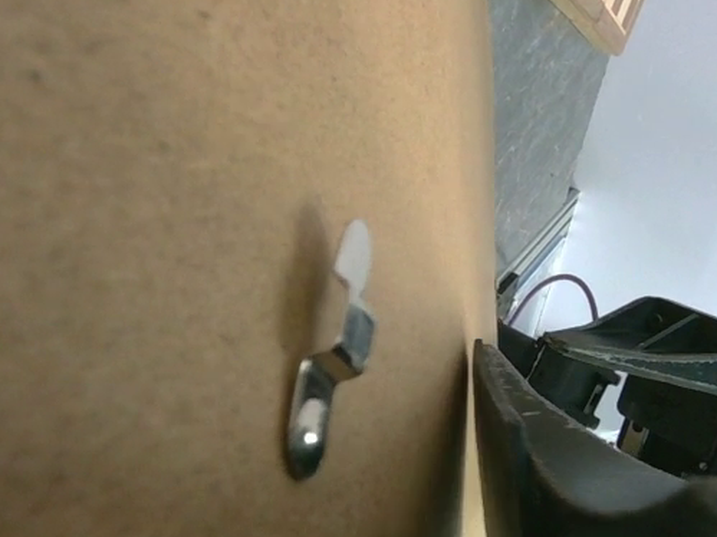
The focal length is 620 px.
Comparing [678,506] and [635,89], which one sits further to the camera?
[635,89]

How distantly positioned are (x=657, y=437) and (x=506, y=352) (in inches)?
13.61

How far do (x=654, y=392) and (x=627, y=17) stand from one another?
0.430 meters

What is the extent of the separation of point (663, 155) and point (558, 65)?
0.283 metres

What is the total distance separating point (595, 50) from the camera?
0.612 m

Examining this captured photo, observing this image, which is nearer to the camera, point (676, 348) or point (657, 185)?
point (676, 348)

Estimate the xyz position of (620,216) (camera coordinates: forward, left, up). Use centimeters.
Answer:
(81.8, -35.9, 7.2)

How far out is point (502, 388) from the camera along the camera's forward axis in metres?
0.104

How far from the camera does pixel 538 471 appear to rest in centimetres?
7.1

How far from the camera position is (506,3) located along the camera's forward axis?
0.399 meters

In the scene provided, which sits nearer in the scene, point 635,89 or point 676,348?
point 676,348

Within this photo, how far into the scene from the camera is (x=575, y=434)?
8.5 centimetres

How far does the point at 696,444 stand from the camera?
262 mm

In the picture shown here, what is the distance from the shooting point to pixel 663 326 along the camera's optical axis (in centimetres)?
26.8

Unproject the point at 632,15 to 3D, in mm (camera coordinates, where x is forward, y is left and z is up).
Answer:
(576, -267, 248)

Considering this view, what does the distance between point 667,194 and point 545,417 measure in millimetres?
771

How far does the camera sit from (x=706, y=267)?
77.3 cm

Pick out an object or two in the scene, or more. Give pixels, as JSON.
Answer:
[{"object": "board", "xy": [104, 211]}]
